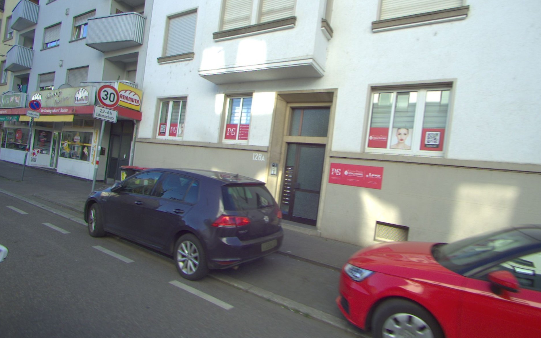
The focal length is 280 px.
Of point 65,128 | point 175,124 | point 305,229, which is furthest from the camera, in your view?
point 65,128

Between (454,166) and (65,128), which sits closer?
(454,166)

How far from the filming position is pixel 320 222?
23.8 feet

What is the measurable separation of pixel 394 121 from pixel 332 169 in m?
1.88

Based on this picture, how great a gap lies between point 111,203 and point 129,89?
772cm

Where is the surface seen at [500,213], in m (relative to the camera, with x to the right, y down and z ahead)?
(4.44, 0.83, 5.41)

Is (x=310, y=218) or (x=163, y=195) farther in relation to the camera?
(x=310, y=218)

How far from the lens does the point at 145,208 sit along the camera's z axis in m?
4.42

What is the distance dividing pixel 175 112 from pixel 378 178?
8486 millimetres

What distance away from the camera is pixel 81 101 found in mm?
12149

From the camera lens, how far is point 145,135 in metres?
11.5

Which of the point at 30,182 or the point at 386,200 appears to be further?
the point at 30,182

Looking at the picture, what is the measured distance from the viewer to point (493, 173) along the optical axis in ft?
18.1

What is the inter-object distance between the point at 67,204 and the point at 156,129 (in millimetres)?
4468

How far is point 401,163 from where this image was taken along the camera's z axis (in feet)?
20.9

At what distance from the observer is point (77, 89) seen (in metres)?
12.4

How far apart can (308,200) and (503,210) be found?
4.35 metres

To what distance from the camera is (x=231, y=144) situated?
938 centimetres

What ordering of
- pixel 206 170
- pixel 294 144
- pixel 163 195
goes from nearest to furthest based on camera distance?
pixel 163 195
pixel 294 144
pixel 206 170

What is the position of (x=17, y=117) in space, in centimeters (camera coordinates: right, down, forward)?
(-1384, -267, 1572)

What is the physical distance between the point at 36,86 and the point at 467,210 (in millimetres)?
22462

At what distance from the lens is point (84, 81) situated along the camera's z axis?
14641 millimetres

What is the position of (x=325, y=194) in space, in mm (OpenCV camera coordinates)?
(1423, 642, 7282)
